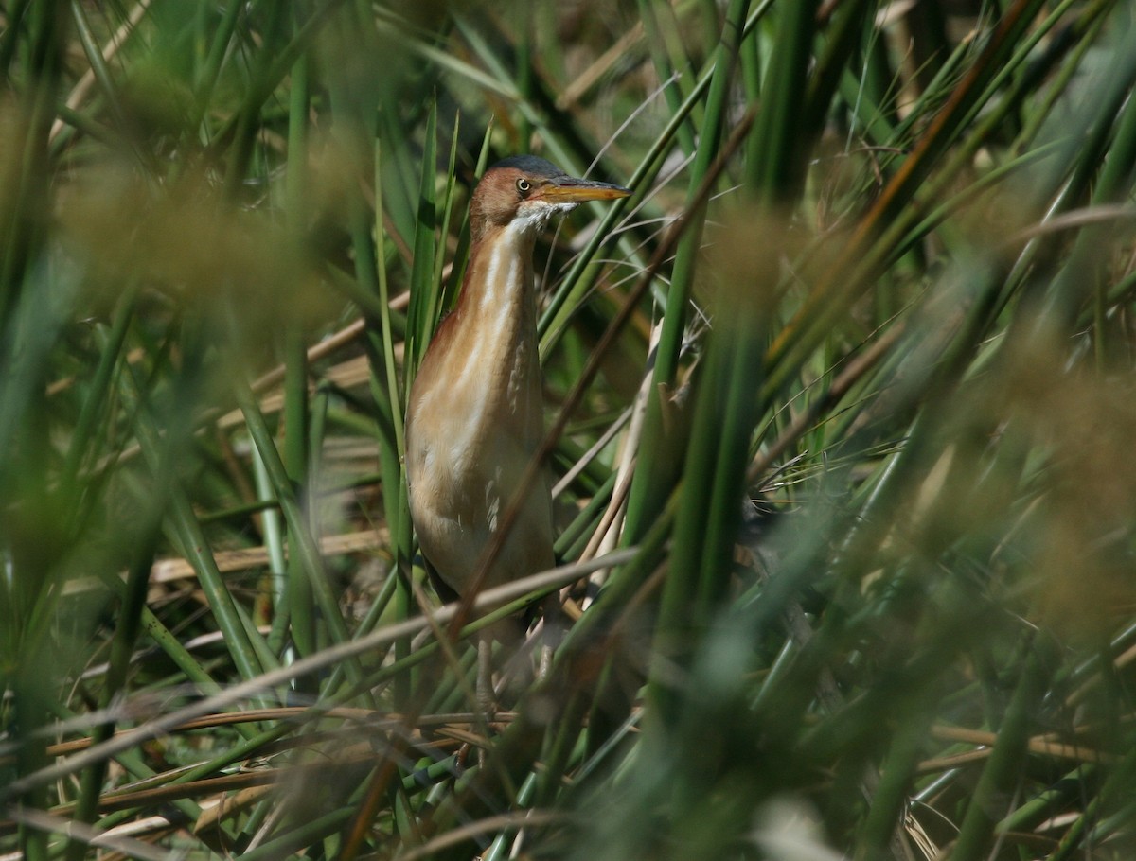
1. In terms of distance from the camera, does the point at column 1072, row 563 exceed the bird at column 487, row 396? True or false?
False
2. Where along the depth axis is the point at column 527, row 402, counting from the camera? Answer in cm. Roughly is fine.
Approx. 84 centimeters
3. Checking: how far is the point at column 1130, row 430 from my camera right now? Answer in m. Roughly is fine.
Approx. 0.45 meters
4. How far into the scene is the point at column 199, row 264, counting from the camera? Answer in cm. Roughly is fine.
Approx. 43 centimeters
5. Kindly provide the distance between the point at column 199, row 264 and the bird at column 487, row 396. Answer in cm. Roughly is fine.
Approx. 40 centimeters
